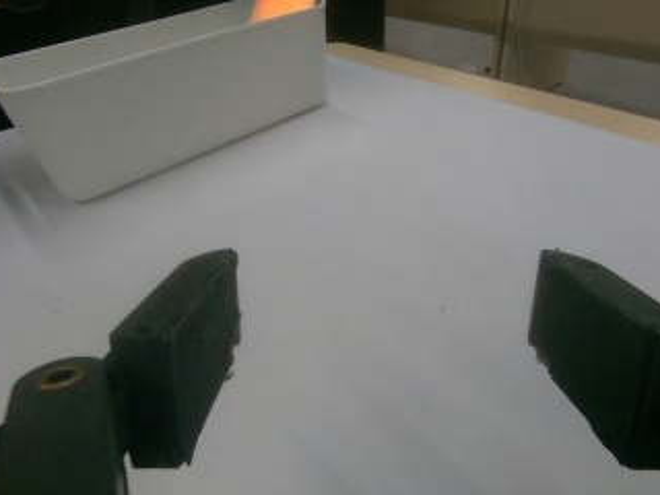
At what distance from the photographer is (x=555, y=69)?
197.8 cm

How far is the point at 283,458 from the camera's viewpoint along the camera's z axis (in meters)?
0.187

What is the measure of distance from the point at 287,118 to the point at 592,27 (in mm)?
1481

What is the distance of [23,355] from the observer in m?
0.243

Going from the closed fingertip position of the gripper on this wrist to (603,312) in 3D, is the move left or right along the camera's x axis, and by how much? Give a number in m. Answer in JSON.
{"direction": "right", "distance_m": 0.034}

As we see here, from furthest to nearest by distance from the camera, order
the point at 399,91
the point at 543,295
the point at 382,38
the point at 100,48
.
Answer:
the point at 382,38, the point at 399,91, the point at 100,48, the point at 543,295

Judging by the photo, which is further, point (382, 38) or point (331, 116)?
point (382, 38)

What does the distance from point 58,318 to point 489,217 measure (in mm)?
270

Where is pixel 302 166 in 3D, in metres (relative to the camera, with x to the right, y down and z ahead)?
(-0.022, -0.066, 0.365)

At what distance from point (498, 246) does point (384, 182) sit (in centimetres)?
10.1

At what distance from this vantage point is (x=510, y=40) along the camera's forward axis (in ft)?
5.035

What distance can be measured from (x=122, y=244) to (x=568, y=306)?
0.292m

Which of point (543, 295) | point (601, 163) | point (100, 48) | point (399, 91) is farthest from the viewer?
point (399, 91)

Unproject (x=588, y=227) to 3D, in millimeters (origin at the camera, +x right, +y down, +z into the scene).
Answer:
(164, -12, 277)

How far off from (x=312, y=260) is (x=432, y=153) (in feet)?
0.498

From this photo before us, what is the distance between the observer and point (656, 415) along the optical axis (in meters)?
0.066

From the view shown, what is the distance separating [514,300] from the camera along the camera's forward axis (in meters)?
0.239

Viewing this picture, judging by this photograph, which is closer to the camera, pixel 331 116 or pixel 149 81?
pixel 149 81

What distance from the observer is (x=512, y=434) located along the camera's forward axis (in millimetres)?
185

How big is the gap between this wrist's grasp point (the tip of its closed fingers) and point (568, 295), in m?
0.043

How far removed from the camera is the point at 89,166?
338 millimetres

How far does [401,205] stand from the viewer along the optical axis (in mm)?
313

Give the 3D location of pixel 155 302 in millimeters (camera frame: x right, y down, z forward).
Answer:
(-29, 9, 76)

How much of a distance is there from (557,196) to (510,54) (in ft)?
4.955

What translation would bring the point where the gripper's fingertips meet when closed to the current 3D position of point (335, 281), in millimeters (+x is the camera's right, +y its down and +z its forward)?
(-10, 13, 151)

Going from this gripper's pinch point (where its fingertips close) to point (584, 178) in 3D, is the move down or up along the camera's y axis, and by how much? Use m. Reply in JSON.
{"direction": "up", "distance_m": 0.056}

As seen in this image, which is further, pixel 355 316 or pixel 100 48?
pixel 100 48
